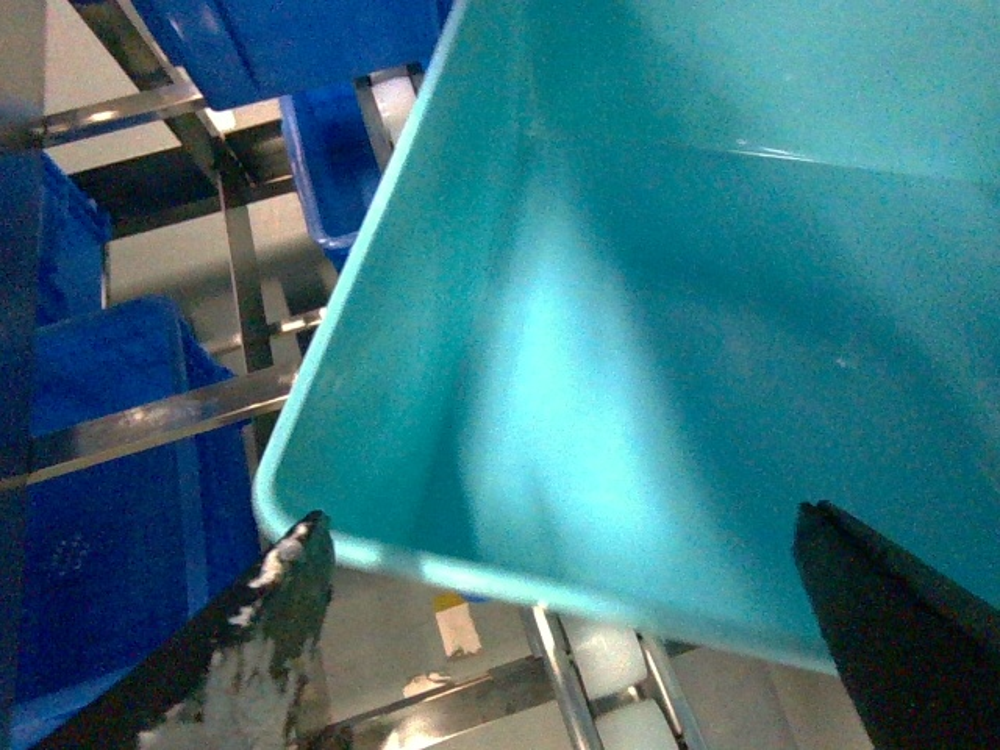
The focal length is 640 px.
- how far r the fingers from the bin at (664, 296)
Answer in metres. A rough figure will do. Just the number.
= 0.16
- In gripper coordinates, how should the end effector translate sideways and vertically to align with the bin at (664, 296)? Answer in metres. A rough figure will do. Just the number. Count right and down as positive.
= (0.05, 0.02)
